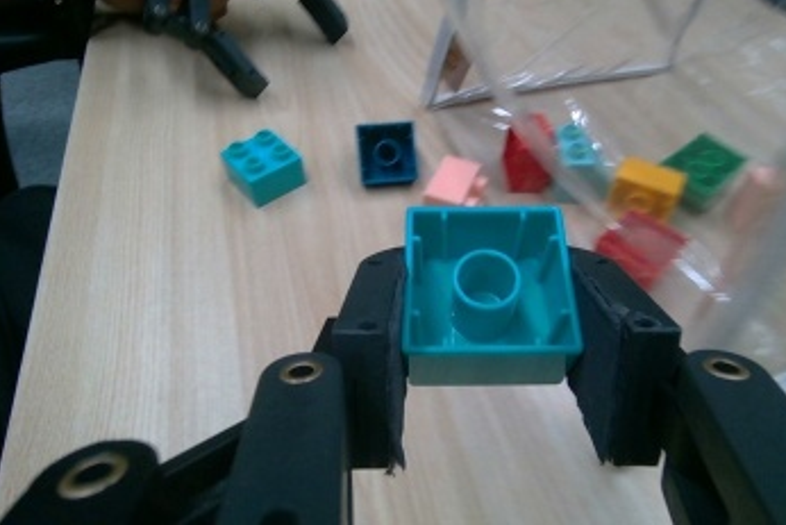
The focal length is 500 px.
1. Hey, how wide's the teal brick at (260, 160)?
35 mm.
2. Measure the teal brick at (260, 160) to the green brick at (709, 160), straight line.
244 mm.
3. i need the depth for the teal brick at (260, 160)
256 mm.
